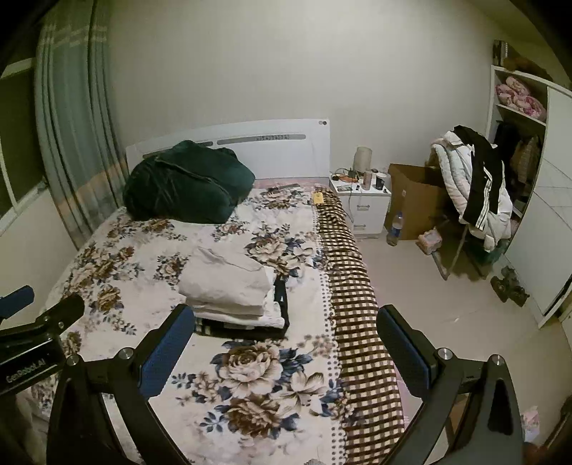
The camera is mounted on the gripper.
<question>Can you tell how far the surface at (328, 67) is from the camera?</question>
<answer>1315 millimeters</answer>
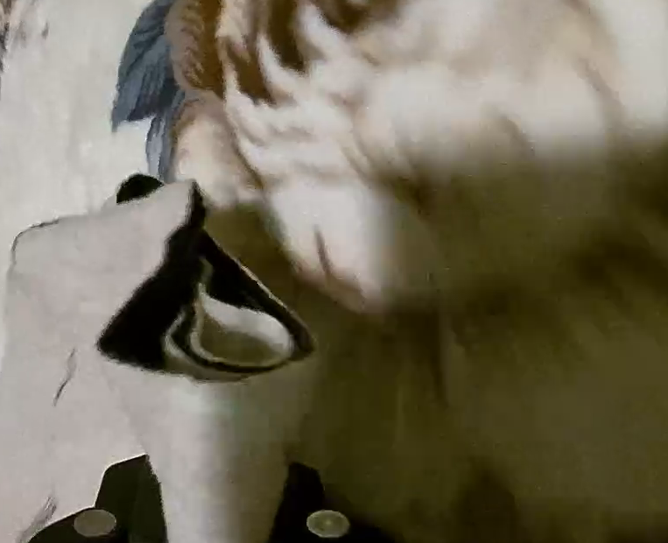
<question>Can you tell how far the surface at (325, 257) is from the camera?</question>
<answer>139 millimeters</answer>
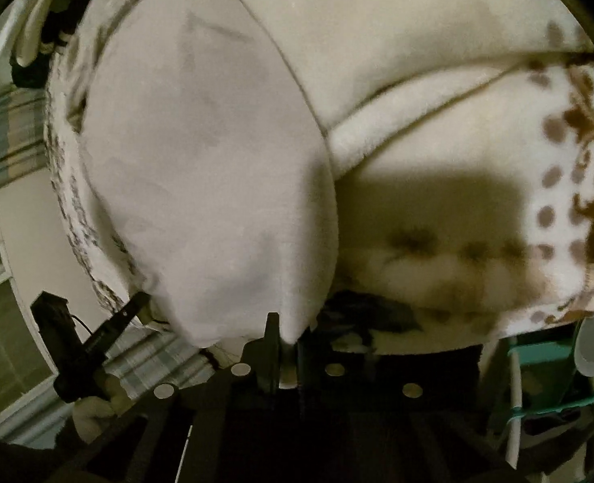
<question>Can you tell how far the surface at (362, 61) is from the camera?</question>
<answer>69 millimeters</answer>
